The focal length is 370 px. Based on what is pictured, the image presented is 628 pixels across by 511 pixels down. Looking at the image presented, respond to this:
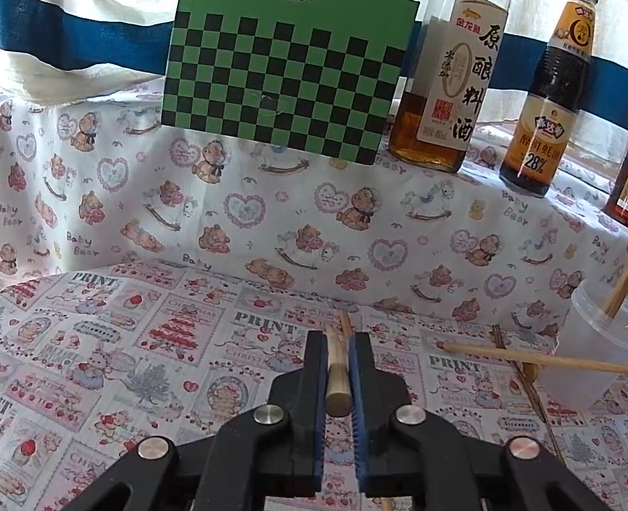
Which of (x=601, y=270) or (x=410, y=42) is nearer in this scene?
(x=410, y=42)

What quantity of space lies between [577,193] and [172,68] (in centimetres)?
49.1

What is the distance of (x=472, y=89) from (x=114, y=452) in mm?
377

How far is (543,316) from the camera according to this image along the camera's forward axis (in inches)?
14.44

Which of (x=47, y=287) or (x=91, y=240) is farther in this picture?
(x=91, y=240)

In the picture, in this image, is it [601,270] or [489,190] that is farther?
[601,270]

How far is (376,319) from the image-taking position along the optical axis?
35.2 centimetres

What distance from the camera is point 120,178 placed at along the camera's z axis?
30.1 centimetres

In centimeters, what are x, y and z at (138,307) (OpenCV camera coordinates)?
(-15.0, 4.5, 29.1)

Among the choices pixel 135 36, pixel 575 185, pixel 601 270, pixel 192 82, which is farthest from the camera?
pixel 575 185

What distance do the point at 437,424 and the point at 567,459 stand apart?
273mm

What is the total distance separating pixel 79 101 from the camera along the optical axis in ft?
0.949

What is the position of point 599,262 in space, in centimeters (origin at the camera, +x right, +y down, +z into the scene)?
(32.0, 1.0, 32.7)

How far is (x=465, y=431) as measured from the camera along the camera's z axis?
0.245 m

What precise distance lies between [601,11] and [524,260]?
292 millimetres

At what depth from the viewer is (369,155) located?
273 mm

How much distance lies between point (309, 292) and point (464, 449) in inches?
11.83

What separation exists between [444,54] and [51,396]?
387 millimetres

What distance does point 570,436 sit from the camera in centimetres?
24.4

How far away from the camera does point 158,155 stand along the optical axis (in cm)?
29.5

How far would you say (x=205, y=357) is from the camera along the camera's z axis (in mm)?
264

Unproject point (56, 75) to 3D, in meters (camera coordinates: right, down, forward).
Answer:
(-0.259, -0.175, 0.271)

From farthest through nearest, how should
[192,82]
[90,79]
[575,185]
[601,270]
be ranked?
1. [575,185]
2. [601,270]
3. [90,79]
4. [192,82]
